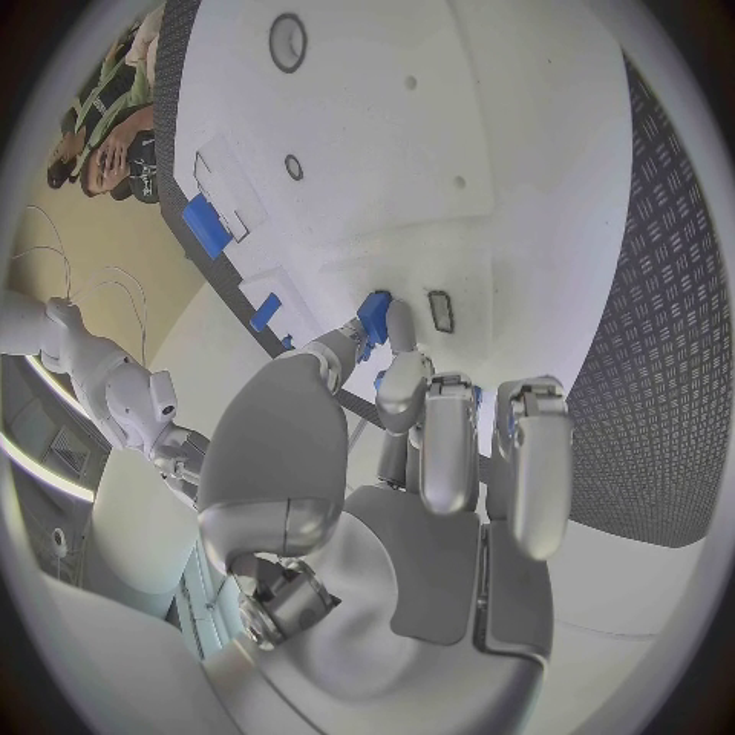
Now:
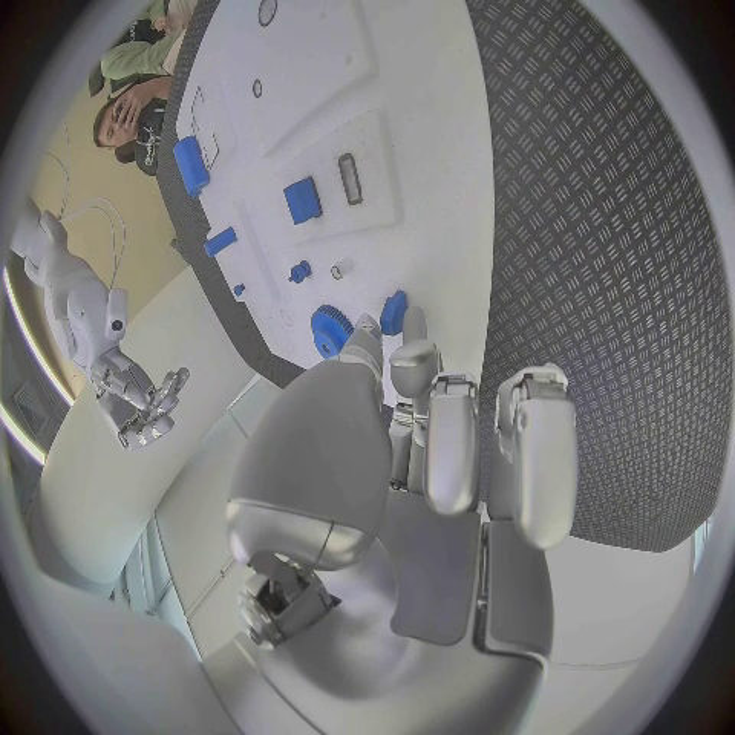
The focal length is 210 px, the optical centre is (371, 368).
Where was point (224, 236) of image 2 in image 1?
[268, 306]
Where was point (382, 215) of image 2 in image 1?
[474, 348]
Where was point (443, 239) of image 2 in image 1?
[528, 371]
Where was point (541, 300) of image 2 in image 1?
[598, 413]
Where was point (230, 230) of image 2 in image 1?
[273, 297]
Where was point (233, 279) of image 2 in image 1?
[277, 327]
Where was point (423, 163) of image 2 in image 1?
[527, 317]
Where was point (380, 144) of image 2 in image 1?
[485, 292]
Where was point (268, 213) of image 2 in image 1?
[322, 292]
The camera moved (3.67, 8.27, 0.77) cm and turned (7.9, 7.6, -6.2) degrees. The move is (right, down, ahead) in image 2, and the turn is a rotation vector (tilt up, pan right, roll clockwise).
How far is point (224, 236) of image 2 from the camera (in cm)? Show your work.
Match in image 1: (268, 306)
Lens distortion: too large to triangulate
Estimated depth ≈ 18.5 cm
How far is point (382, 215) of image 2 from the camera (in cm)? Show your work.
Match in image 1: (474, 348)
Lens distortion: too large to triangulate
Estimated depth ≈ 10.9 cm
